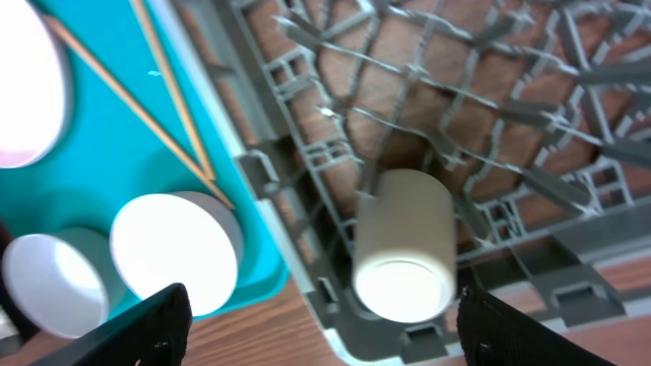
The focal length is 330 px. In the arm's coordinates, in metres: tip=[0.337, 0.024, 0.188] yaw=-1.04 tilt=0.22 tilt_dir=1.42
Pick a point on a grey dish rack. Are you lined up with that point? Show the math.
Grey dish rack: at (547, 258)
Where the gripper would land: (356, 183)
Gap right in the image: about 0.135 m
Gap up in the image: about -0.057 m
Image right, in the arm's axes = (cos(yaw), sin(yaw)) = (cos(-1.04), sin(-1.04)) = (0.506, -0.862)
Image up, in the arm's axes = (-sin(yaw), cos(yaw)) = (0.862, 0.506)
Move = gap right * image right + gap up * image up = 0.135 * (0.506, -0.862) + (-0.057) * (0.862, 0.506) = (0.019, -0.145) m
New position = tip + move = (0.337, 0.024) + (0.019, -0.145) = (0.356, -0.121) m
Length of the move = sqrt(0.019^2 + (-0.145)^2) = 0.146 m
Lined up (within 0.02 m)? 0.146 >= 0.02, so no
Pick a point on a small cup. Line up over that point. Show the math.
Small cup: at (405, 233)
Where the gripper would land: (356, 183)
Gap right in the image: about 0.030 m
Gap up in the image: about -0.021 m
Image right, in the arm's axes = (cos(yaw), sin(yaw)) = (cos(-1.04), sin(-1.04)) = (0.506, -0.862)
Image up, in the arm's axes = (-sin(yaw), cos(yaw)) = (0.862, 0.506)
Move = gap right * image right + gap up * image up = 0.030 * (0.506, -0.862) + (-0.021) * (0.862, 0.506) = (-0.003, -0.036) m
New position = tip + move = (0.337, 0.024) + (-0.003, -0.036) = (0.334, -0.012) m
Length of the move = sqrt((-0.003)^2 + (-0.036)^2) = 0.036 m
Already lined up (within 0.02 m)? 0.036 >= 0.02, so no
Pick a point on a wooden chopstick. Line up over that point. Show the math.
Wooden chopstick: at (57, 26)
Where the gripper would land: (356, 183)
Gap right in the image: about -0.279 m
Gap up in the image: about 0.109 m
Image right, in the arm's axes = (cos(yaw), sin(yaw)) = (cos(-1.04), sin(-1.04)) = (0.506, -0.862)
Image up, in the arm's axes = (-sin(yaw), cos(yaw)) = (0.862, 0.506)
Move = gap right * image right + gap up * image up = -0.279 * (0.506, -0.862) + 0.109 * (0.862, 0.506) = (-0.047, 0.296) m
New position = tip + move = (0.337, 0.024) + (-0.047, 0.296) = (0.290, 0.320) m
Length of the move = sqrt((-0.047)^2 + 0.296^2) = 0.300 m
Already lined up (within 0.02 m)? 0.300 >= 0.02, so no
